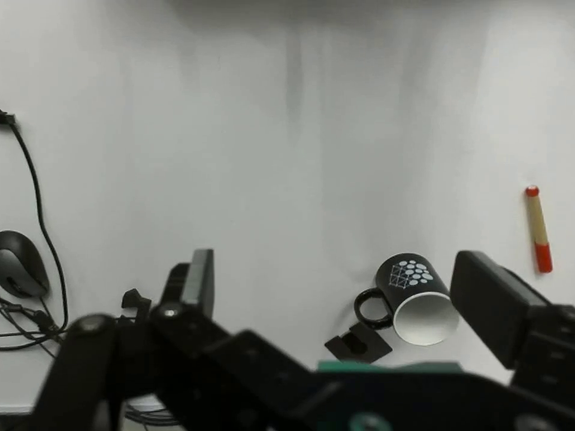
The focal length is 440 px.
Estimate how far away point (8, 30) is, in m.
0.547
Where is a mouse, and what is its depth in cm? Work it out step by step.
Pixel: (17, 264)
Edge pixels: (3, 231), (29, 296)
Size in the image = sqrt((29 - 3)^2 + (296 - 231)^2) = 70 px
Real size ≈ 10.6 cm
Depth = focal length * real size / size in the image = 440 * 10.6 / 70 = 66.6 cm
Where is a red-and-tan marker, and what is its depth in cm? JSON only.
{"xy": [533, 192], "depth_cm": 58.2}
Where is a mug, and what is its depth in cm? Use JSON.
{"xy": [413, 292], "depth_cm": 56.0}
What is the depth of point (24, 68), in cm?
56.5
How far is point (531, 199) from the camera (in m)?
0.587
